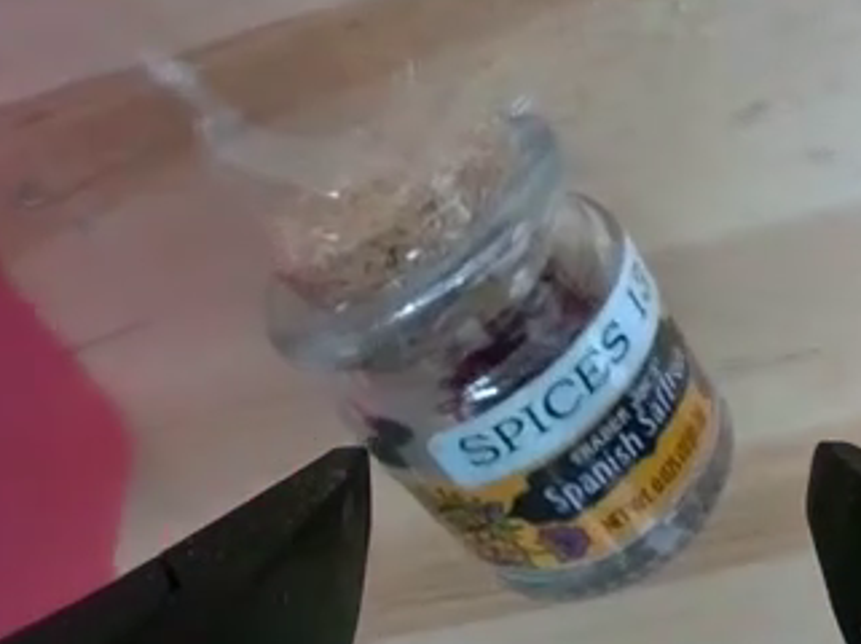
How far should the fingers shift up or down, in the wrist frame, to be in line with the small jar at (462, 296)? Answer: 1.0 inches up
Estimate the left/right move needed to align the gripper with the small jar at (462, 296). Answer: 0.6 inches left
